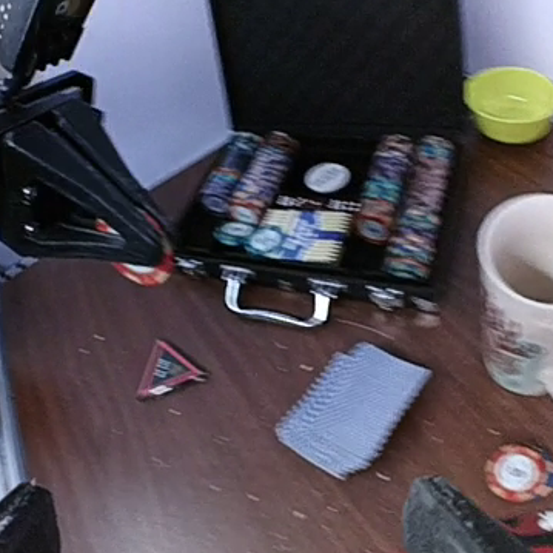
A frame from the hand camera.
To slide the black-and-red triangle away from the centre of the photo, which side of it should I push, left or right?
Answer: right
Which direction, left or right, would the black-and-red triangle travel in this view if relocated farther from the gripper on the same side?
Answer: left
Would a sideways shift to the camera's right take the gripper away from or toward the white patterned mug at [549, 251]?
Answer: toward
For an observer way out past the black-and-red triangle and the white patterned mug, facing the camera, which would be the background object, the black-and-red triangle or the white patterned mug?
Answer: the white patterned mug
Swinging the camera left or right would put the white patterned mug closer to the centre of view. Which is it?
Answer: right
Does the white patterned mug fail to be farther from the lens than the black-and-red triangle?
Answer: yes
